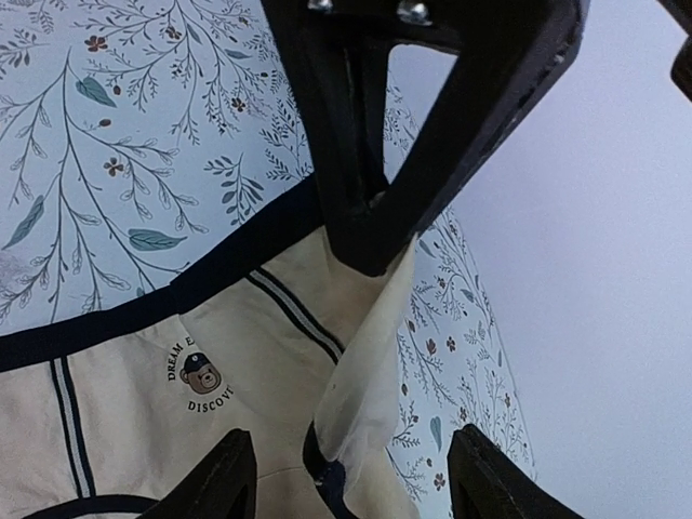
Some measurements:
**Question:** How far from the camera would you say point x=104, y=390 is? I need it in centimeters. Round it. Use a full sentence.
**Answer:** In this image, the depth of point x=104, y=390 is roughly 14 cm.

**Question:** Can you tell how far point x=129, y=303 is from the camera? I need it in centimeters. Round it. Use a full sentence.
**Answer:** In this image, the depth of point x=129, y=303 is roughly 16 cm.

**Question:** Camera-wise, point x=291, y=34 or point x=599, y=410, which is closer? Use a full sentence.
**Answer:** Of point x=599, y=410 and point x=291, y=34, the one nearer the lens is point x=291, y=34.

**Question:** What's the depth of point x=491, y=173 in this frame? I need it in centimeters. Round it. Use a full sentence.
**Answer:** As far as I can tell, point x=491, y=173 is 47 cm from the camera.

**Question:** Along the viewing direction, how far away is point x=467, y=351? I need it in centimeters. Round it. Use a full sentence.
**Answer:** The depth of point x=467, y=351 is 38 cm.

